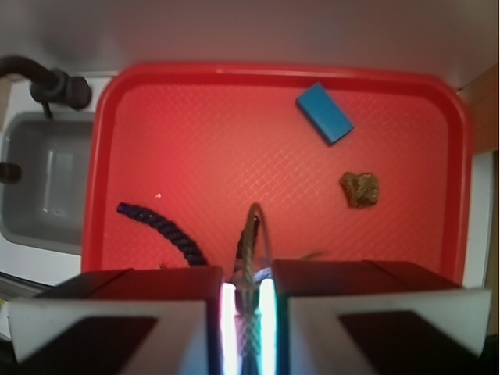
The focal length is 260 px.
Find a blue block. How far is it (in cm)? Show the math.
Position in the image: (315, 101)
Opposite edges: (306, 91), (342, 136)
Size in pixels = √((342 - 306)² + (136 - 91)²) = 58 px
Physical size ≈ 6.0 cm
Depth = focal length × physical size / size in pixels = 260 × 6.0 / 58 = 26.9 cm
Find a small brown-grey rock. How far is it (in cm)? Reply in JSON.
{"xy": [360, 187], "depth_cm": 24.8}
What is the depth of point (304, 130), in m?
0.277
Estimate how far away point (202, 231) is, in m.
0.285
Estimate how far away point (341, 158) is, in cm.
27.2
